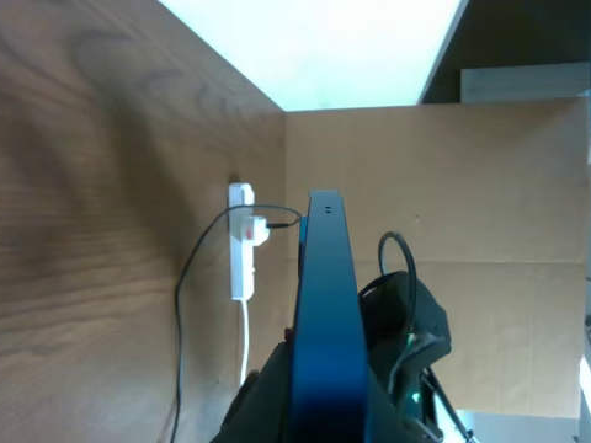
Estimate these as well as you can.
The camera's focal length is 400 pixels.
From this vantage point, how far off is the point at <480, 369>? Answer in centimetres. 103.1 cm.
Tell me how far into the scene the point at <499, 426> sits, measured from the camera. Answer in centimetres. 331.7 cm.
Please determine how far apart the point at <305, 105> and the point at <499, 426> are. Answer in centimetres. 353.4 cm.
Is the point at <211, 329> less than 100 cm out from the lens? Yep.
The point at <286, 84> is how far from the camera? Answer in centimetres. 82.0 cm.
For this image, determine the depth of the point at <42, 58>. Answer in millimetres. 319 mm.
